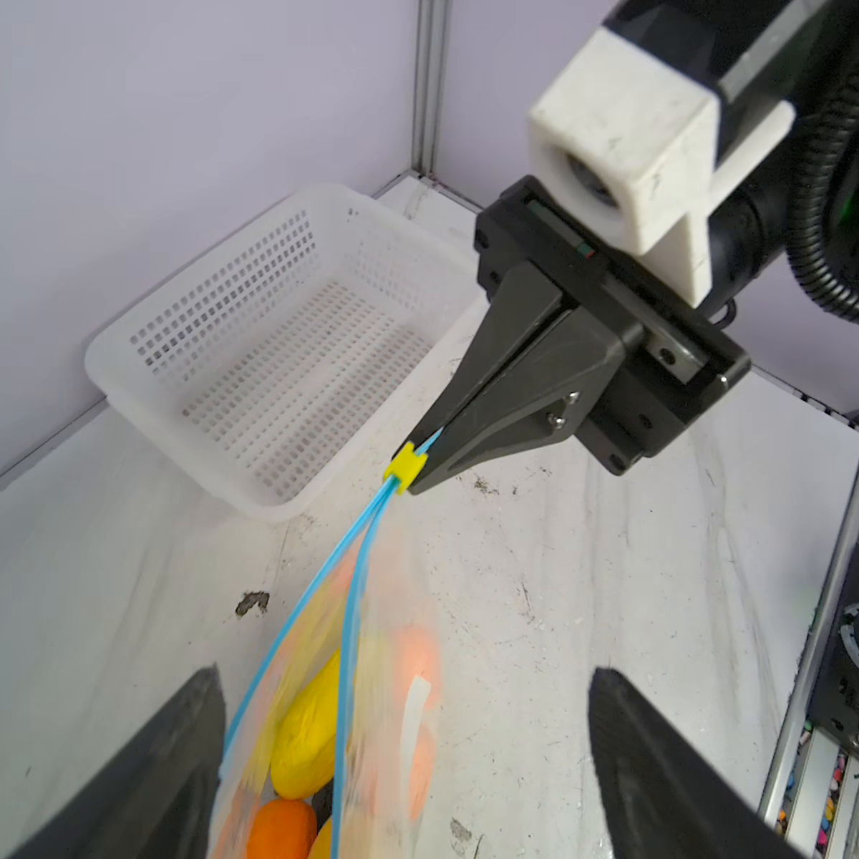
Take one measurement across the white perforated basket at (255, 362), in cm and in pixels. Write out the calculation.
Real size: about 35.2 cm
Edges: (169, 457), (389, 209)
Apparent size = sqrt((389 - 169)^2 + (457 - 209)^2) = 332 px
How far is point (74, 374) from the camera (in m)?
0.522
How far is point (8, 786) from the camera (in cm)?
37.6
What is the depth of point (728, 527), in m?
0.515
